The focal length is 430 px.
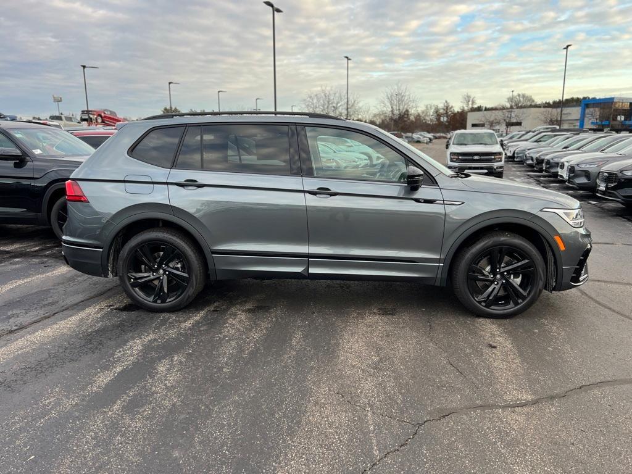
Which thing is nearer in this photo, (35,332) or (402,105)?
(35,332)

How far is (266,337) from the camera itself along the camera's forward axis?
12.1ft

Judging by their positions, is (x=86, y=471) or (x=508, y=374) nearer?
(x=86, y=471)

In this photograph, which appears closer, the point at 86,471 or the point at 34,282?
the point at 86,471

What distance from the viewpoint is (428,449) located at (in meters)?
2.36

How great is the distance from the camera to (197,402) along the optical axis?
110 inches

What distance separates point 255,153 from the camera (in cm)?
400

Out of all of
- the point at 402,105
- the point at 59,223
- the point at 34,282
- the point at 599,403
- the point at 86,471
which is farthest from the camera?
the point at 402,105

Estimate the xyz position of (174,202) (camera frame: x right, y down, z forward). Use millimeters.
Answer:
(-1287, -317, 3934)

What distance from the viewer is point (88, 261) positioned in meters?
4.12

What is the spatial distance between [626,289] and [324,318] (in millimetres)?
3481

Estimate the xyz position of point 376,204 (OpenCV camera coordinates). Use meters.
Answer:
(0.53, -0.28, 3.80)

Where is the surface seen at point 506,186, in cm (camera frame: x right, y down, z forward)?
(176, -46, 400)

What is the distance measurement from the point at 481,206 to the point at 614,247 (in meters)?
4.36

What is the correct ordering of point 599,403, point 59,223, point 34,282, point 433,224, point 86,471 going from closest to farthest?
point 86,471
point 599,403
point 433,224
point 34,282
point 59,223

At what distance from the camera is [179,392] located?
290 centimetres

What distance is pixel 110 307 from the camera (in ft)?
14.4

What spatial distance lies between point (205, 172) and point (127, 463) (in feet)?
8.07

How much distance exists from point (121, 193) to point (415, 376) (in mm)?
3012

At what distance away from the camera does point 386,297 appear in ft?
15.1

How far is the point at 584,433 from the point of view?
8.10ft

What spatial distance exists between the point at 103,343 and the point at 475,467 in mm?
2941

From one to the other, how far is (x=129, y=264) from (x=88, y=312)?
2.22 feet
